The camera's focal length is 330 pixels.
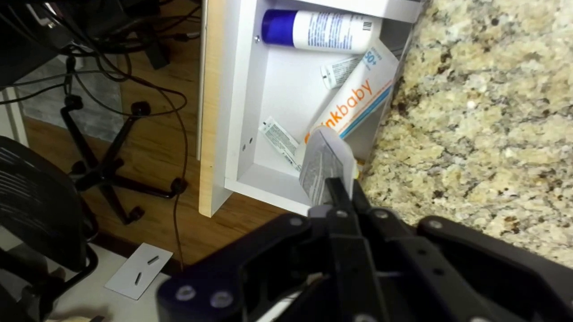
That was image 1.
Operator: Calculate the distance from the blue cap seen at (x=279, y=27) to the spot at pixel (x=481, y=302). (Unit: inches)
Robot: 12.3
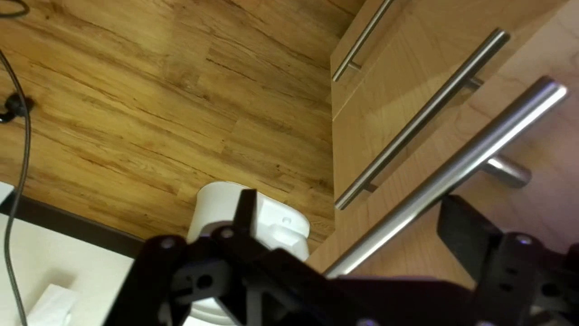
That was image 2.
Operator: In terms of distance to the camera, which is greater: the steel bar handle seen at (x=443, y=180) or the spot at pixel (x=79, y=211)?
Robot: spot at pixel (x=79, y=211)
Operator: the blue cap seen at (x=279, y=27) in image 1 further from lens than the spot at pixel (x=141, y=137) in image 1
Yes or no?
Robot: no
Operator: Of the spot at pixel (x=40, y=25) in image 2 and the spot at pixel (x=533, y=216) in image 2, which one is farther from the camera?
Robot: spot at pixel (x=40, y=25) in image 2
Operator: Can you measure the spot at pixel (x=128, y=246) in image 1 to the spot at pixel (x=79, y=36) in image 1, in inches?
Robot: 65.5
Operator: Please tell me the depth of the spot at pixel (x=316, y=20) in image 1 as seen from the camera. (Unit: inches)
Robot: 12.5
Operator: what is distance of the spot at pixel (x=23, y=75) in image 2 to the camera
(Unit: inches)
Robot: 41.2
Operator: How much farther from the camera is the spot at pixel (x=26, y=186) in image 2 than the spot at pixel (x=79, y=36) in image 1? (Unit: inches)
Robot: 36.0
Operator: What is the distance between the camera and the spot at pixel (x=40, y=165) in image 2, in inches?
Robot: 50.4
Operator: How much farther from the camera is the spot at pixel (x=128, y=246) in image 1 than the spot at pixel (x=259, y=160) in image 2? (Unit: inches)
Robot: 26.6
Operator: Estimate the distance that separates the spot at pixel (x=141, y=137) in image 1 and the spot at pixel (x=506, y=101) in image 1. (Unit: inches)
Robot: 60.8
